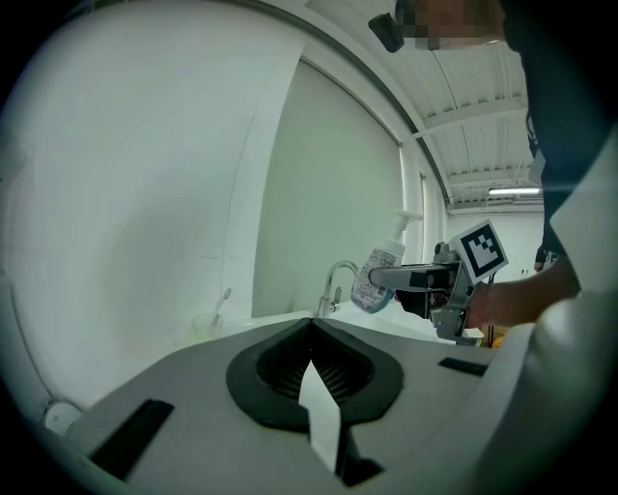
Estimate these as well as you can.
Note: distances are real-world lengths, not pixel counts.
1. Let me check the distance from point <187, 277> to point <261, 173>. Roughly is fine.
374 millimeters
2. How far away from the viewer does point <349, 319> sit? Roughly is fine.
599 millimeters
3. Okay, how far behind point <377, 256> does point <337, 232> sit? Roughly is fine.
616 millimeters
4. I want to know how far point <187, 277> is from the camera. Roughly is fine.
315 millimeters
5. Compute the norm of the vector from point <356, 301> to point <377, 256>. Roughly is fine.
77 millimeters
